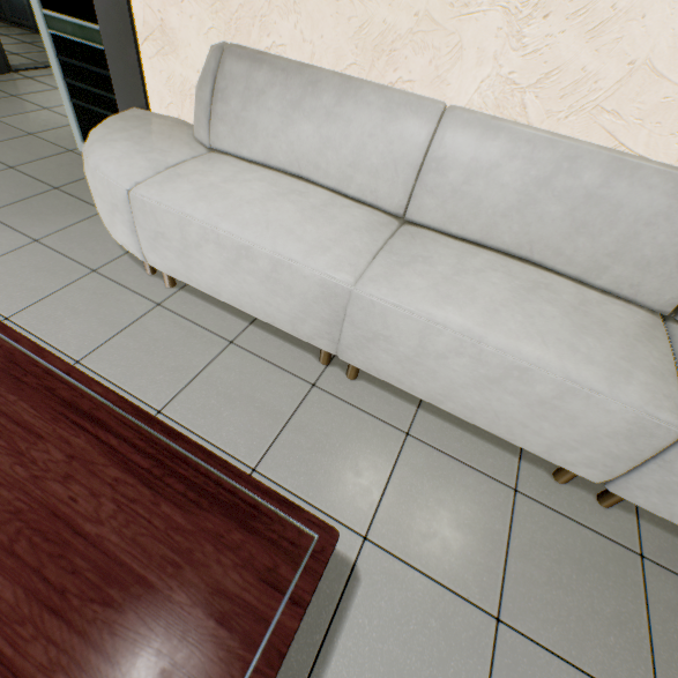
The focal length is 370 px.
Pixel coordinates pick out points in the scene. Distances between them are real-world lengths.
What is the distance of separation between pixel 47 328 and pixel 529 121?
2481 millimetres

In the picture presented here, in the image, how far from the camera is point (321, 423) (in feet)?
5.59

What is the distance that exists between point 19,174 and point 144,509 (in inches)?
126

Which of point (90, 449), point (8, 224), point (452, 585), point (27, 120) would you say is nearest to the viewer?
point (90, 449)

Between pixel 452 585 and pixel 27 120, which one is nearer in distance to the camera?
pixel 452 585

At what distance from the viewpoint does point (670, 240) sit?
147cm

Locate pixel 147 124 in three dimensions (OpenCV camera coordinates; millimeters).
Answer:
(-1142, -1278, 2114)

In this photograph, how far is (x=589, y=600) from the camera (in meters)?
1.40

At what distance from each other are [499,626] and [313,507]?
73 centimetres

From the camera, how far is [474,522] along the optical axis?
59.8 inches

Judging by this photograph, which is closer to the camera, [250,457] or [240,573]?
[240,573]

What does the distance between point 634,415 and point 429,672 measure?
1054 millimetres

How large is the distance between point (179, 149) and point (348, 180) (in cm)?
99

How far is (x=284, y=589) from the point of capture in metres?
0.81

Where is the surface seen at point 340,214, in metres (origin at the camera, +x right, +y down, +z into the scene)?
(0.00, -0.60, 1.75)

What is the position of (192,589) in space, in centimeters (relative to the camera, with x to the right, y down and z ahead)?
(-31, 52, 78)

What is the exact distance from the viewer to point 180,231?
1704mm

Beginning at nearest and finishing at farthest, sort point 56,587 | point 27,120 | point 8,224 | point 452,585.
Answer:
point 56,587, point 452,585, point 8,224, point 27,120

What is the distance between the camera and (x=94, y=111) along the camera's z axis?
280cm

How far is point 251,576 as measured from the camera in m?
0.81

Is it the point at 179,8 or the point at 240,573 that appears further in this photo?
the point at 179,8

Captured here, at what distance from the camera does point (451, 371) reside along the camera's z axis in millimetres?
1489

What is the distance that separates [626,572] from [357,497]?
1063 mm
